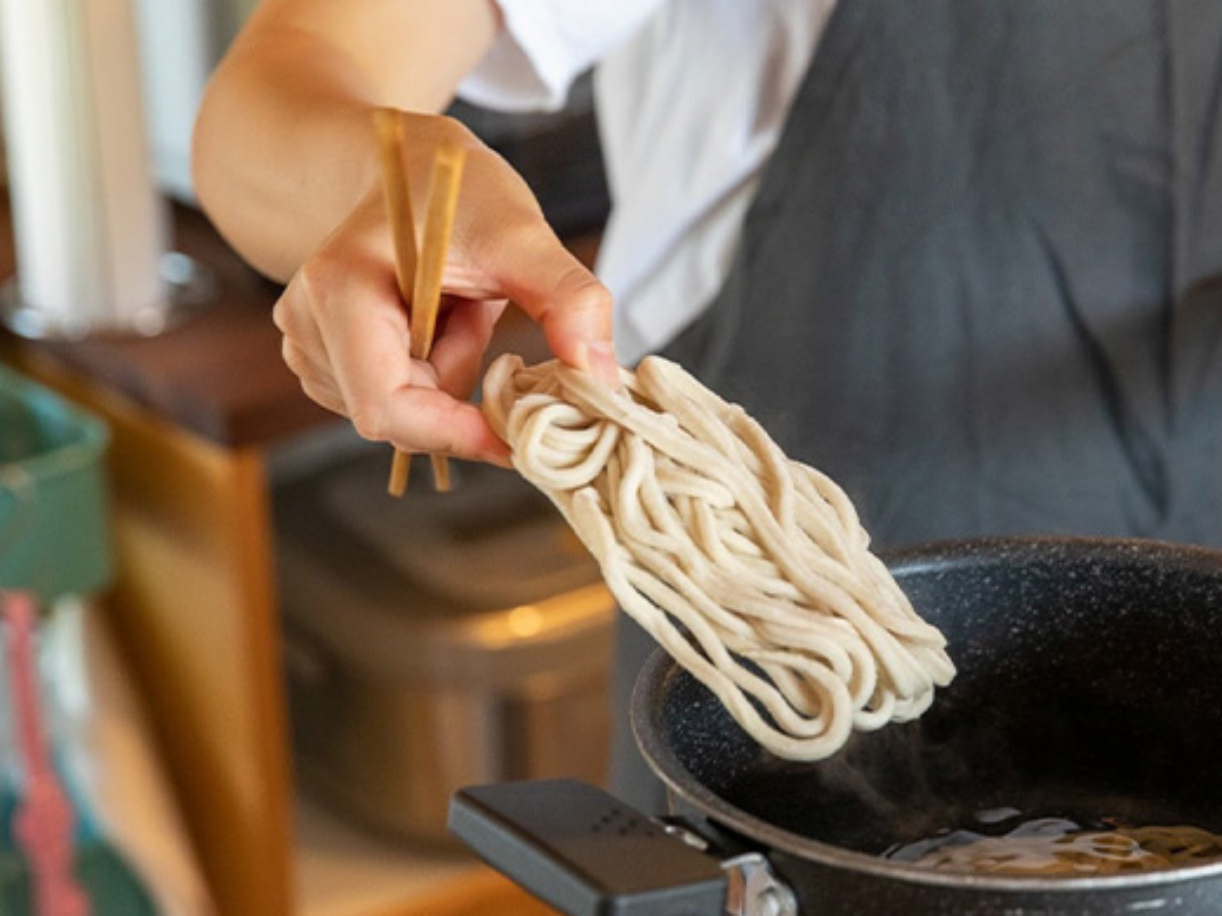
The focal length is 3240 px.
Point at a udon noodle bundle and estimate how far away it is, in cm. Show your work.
Location: (724, 549)
Opposite edges: (507, 356), (907, 719)
Size in the image = √((907 − 507)² + (719 − 356)²) = 540 px
Physical size ≈ 15.0 cm
Depth = focal length × physical size ÷ size in the image = 3240 × 15.0 ÷ 540 = 90.0 cm
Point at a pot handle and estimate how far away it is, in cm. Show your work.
Location: (613, 860)
Opposite edges: (450, 811), (794, 914)
Size in the image = √((794 − 450)² + (914 − 811)²) = 359 px
Physical size ≈ 8.7 cm
Depth = focal length × physical size ÷ size in the image = 3240 × 8.7 ÷ 359 = 78.5 cm
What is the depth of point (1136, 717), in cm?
95.7
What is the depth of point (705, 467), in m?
0.904
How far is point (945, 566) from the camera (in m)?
0.937
